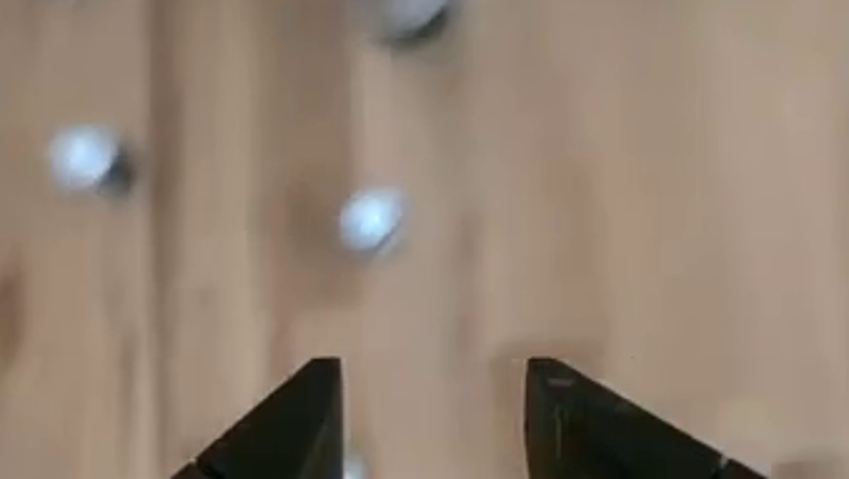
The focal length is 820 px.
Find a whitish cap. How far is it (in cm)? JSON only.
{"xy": [86, 146], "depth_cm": 30.0}
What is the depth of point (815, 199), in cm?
28.5
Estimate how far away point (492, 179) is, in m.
0.306
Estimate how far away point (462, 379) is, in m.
0.297
